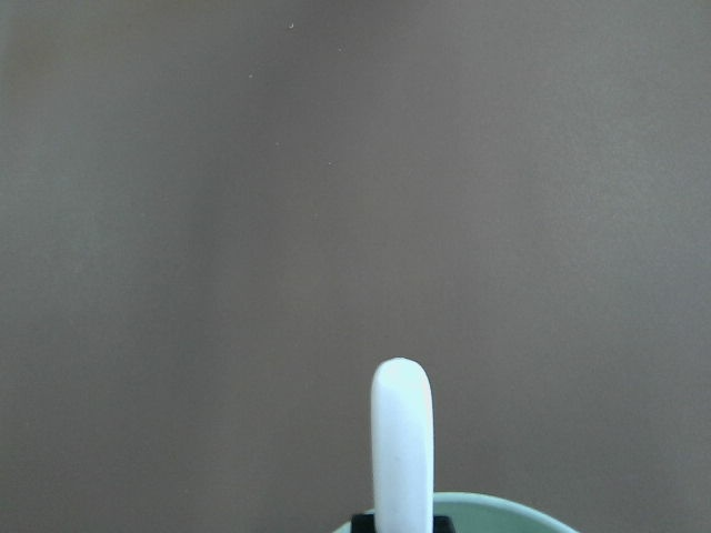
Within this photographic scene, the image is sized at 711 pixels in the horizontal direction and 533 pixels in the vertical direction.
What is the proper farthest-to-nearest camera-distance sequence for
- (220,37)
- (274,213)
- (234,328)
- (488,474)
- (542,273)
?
(220,37)
(274,213)
(234,328)
(542,273)
(488,474)

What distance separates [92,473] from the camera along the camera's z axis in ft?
0.828

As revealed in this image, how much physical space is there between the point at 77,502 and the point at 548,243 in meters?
0.259

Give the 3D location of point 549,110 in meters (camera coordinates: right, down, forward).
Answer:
(0.102, -0.082, 0.271)

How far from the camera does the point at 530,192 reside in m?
0.256

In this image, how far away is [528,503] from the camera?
206 mm

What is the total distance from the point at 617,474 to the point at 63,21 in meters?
0.470

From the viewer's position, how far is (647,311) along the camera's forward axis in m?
0.223

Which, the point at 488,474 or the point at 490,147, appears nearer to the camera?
the point at 488,474

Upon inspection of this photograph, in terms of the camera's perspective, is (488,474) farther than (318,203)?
No

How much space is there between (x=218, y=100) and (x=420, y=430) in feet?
0.873

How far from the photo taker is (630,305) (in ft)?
0.740

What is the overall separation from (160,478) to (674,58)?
333 mm

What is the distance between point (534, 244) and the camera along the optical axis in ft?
0.805

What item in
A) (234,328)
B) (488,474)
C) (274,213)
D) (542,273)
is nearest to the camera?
(488,474)

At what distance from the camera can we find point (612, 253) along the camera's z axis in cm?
23.6

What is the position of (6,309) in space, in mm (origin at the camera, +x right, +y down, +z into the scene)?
(-208, 26, 303)

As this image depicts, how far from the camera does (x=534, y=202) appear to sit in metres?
0.253

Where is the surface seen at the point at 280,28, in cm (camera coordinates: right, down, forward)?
(-5.0, -15.6, 33.9)

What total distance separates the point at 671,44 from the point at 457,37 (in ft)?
0.372

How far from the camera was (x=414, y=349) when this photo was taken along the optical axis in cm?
24.0

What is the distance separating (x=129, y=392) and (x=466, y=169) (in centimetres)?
20.9
